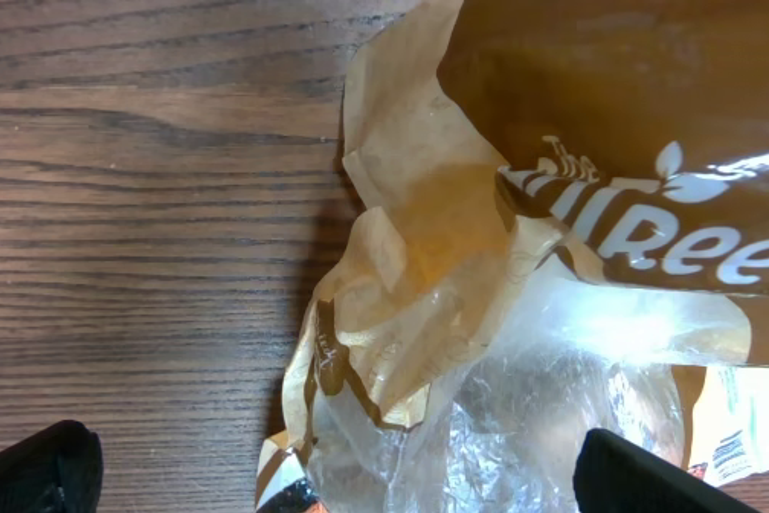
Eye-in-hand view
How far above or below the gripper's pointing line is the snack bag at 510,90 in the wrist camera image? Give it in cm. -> Approximately 6.4 cm up.
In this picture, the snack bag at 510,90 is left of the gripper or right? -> Right, no doubt.
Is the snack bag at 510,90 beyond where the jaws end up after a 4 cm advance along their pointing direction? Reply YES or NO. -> NO
